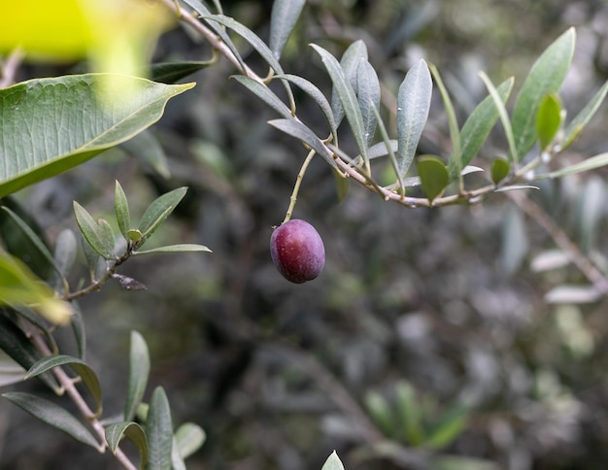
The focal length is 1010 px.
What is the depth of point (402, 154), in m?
0.343
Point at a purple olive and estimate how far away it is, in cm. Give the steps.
Position in the image: (297, 251)
Edge pixels: (287, 222), (308, 280)
Apparent size = √((308 − 287)² + (280 − 222)²) = 62 px
True size ≈ 2.0 cm
Depth = focal length × true size ÷ apparent size = 1010 × 2.0 ÷ 62 = 32.6 cm
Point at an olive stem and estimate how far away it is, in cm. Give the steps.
Position in the image: (298, 185)
Edge pixels: (285, 222), (311, 149)
Apparent size = √((311 − 285)² + (222 − 149)²) = 77 px
True size ≈ 2.6 cm
Depth = focal length × true size ÷ apparent size = 1010 × 2.6 ÷ 77 = 34.1 cm
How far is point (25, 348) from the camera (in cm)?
35.4
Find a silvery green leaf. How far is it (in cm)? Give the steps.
Position in the image: (412, 113)
Edge pixels: (402, 177), (421, 59)
Apparent size = √((421 − 402)² + (177 − 59)²) = 120 px
True size ≈ 4.0 cm
Depth = focal length × true size ÷ apparent size = 1010 × 4.0 ÷ 120 = 33.7 cm
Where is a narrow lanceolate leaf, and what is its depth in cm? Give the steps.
Position in the image: (540, 88)
Edge pixels: (517, 153), (570, 28)
Apparent size = √((570 − 517)² + (153 − 28)²) = 136 px
True size ≈ 4.5 cm
Depth = focal length × true size ÷ apparent size = 1010 × 4.5 ÷ 136 = 33.4 cm
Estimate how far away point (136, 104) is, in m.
0.302
